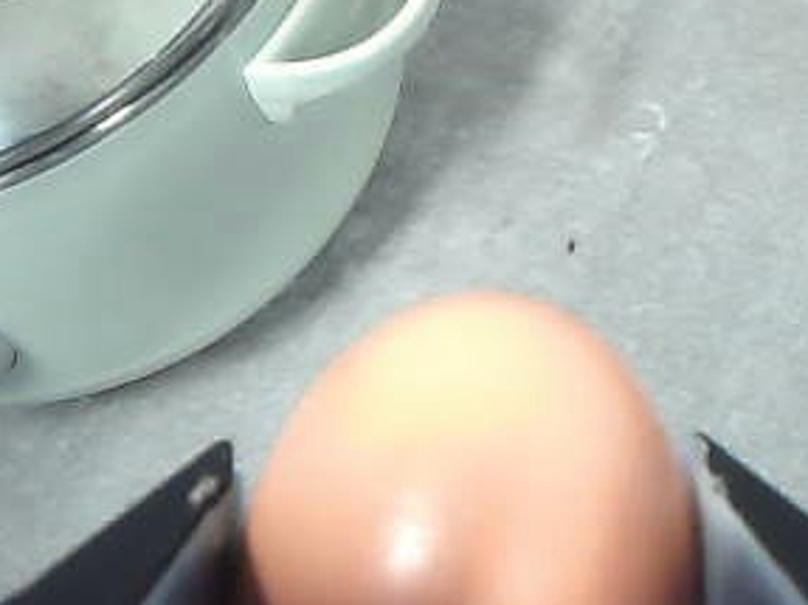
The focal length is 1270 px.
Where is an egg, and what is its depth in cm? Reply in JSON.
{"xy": [468, 597], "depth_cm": 9.7}
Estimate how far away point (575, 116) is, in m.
0.45
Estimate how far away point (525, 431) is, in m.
0.10
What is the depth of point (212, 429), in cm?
40.8
